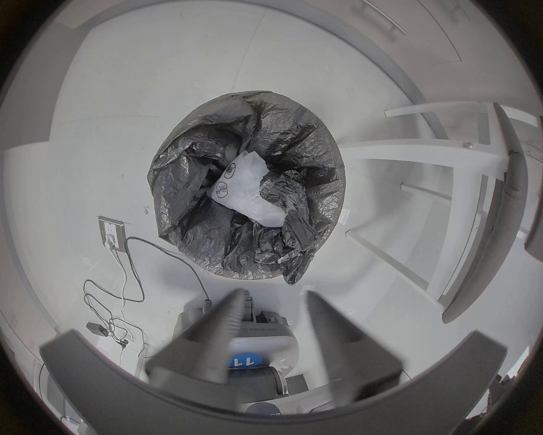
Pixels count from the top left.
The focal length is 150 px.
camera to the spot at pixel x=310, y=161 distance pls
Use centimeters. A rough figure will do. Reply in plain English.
The camera depth at the spot at pixel x=310, y=161 is 18 cm.
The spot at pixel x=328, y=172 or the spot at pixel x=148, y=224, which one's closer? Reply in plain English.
Of the spot at pixel x=148, y=224 and the spot at pixel x=328, y=172, the shallower in depth is the spot at pixel x=328, y=172.
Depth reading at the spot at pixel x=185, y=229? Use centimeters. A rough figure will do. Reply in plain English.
Looking through the camera, the spot at pixel x=185, y=229 is about 16 cm away.
